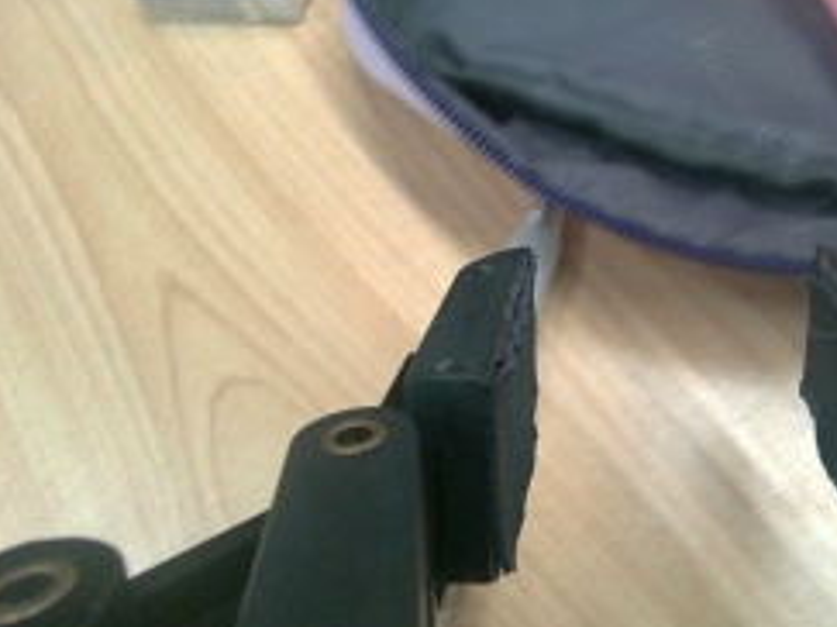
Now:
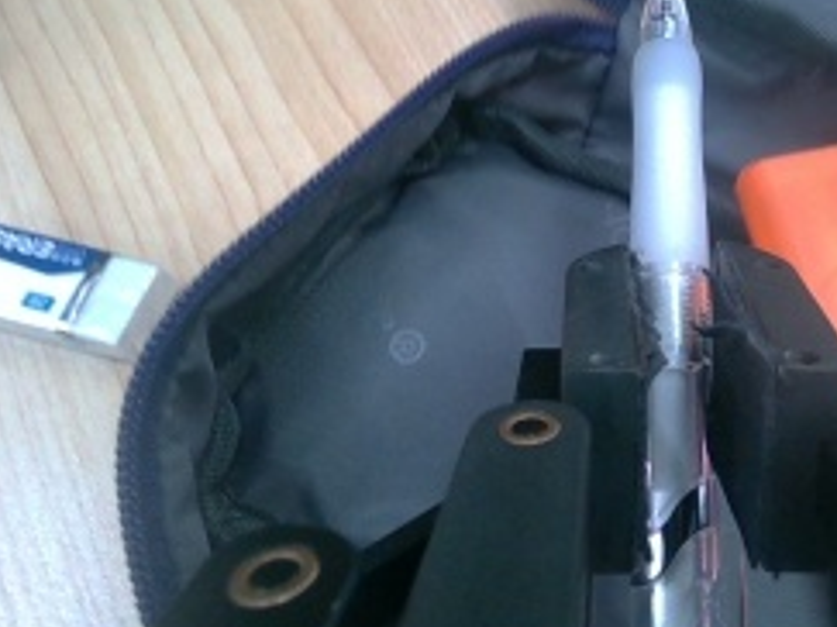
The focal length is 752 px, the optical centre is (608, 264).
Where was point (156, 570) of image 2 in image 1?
[368, 14]
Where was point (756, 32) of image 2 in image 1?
out of view
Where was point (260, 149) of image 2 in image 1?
out of view
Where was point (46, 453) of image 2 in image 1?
[250, 80]
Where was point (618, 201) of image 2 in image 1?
out of view
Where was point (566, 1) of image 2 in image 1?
out of view
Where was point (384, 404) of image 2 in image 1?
out of view
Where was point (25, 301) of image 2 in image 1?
out of view
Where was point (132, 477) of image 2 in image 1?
out of view
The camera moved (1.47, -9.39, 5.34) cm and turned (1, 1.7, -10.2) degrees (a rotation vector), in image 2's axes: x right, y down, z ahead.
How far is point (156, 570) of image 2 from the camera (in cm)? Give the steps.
In image 1: (368, 14)
Lens distortion: small
With the camera's turn undone = (368, 14) rotated by (-1, -1.7, 10.2) degrees = (392, -14)
Parallax in y = -14 - 570 = -584 px
Pixels from centre = -14 - 264 = -278 px
Depth = (focal length * move down - pixels from centre * move ahead) / parallax = (752 * (-9.39) - (-278) * 5.34) / (-584) = (-7061.28 - (-1484.52)) / (-584) = -5576.76 / (-584) = 9.5 cm
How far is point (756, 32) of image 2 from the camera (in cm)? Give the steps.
In image 1: out of view, so can't triangulate
Depth by eye ~ 15.0 cm
